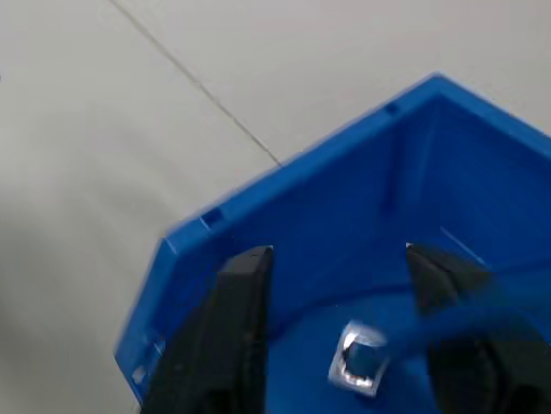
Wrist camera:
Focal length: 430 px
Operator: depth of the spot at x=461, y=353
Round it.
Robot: 7 centimeters
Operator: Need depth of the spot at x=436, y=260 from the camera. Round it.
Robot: 8 centimeters
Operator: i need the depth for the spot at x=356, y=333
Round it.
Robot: 20 centimeters
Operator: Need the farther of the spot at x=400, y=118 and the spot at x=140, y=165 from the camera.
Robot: the spot at x=140, y=165
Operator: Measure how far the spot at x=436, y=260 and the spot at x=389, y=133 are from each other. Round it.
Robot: 12 centimeters
